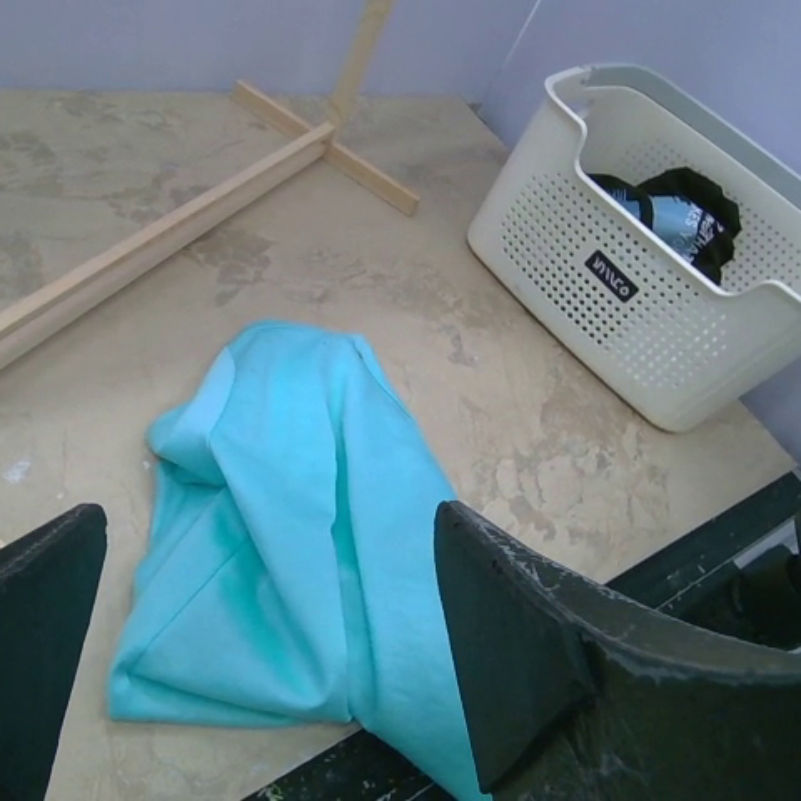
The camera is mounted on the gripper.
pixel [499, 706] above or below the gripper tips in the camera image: below
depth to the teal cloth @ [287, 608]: 385 millimetres
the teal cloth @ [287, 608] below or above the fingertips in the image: below
